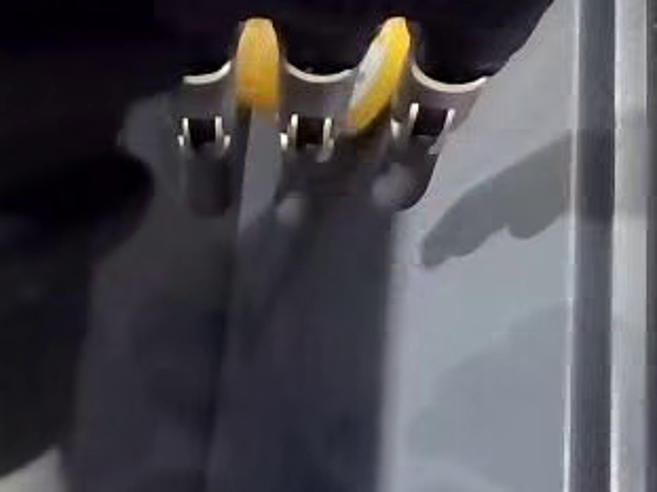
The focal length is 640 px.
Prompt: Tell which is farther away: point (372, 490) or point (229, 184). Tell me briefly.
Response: Of point (372, 490) and point (229, 184), the more distant from the viewpoint is point (372, 490).

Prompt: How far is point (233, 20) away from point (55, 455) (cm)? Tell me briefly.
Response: Measured point to point, point (233, 20) and point (55, 455) are 5.2 centimeters apart.

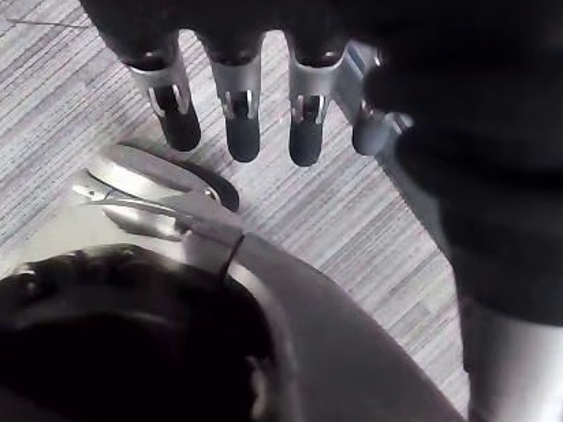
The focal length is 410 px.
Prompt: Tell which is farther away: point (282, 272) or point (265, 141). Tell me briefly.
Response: Of point (282, 272) and point (265, 141), the more distant from the viewpoint is point (265, 141).

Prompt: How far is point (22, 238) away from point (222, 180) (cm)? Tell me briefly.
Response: Measured point to point, point (22, 238) and point (222, 180) are 26.2 centimeters apart.

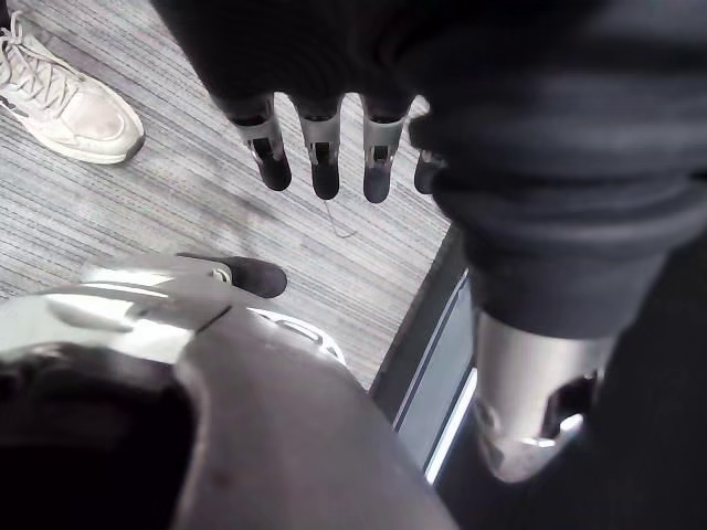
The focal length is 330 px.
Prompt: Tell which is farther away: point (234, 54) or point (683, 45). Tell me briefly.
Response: Of point (234, 54) and point (683, 45), the more distant from the viewpoint is point (234, 54).

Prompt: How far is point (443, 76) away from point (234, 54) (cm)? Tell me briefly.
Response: Measured point to point, point (443, 76) and point (234, 54) are 5.1 centimeters apart.

